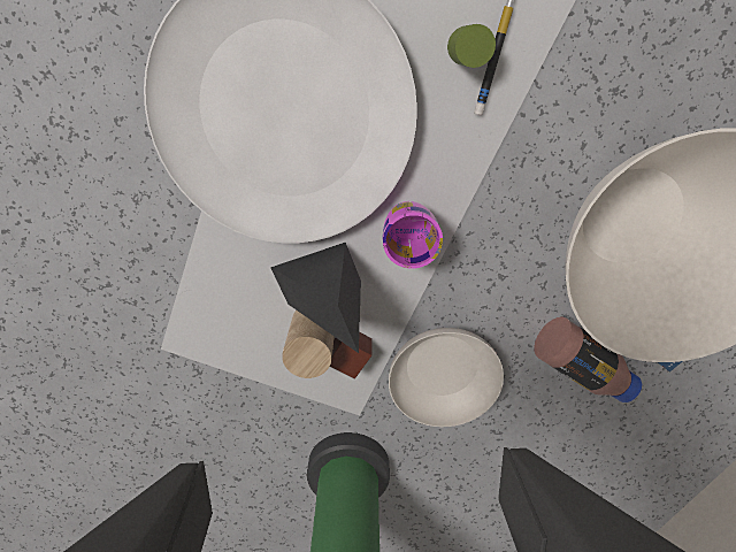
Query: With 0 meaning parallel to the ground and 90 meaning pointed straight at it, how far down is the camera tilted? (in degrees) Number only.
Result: 65
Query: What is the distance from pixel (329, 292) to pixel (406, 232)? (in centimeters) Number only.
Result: 11.2
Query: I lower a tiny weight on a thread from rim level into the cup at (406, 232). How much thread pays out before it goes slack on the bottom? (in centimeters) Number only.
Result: 4.8
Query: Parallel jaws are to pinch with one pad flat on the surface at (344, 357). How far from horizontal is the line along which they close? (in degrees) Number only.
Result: 90
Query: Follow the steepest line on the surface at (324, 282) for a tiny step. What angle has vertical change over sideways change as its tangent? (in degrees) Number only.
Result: 90
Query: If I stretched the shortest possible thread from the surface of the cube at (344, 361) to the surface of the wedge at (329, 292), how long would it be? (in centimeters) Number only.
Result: 3.7
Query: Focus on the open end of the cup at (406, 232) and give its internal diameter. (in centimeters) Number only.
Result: 4.2
